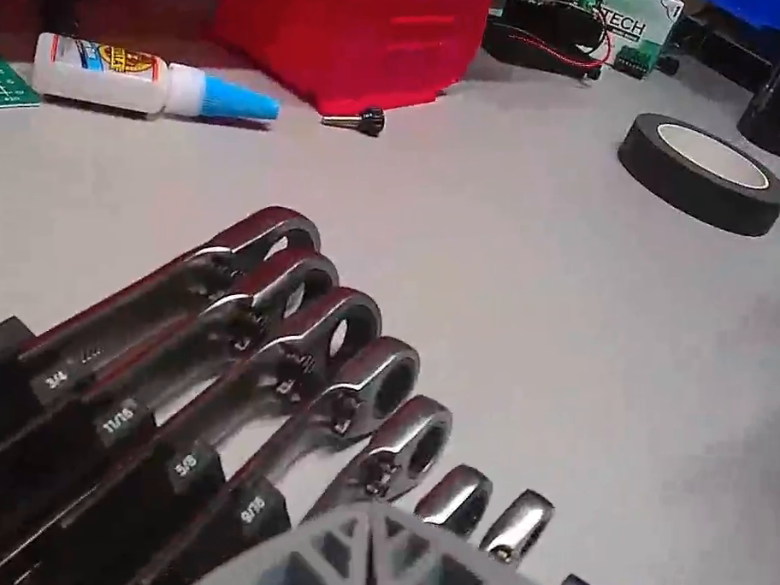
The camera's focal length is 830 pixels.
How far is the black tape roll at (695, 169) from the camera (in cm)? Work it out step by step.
Physical span ≈ 10.5 cm
Edges: (628, 134), (778, 215)
Apparent span = √((778 - 628)² + (215 - 134)²) = 170 px
Depth = focal length · physical span / apparent span = 830 · 10.5 / 170 = 51.3 cm
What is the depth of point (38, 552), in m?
0.15
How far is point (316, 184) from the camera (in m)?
0.36
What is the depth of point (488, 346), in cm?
30.5
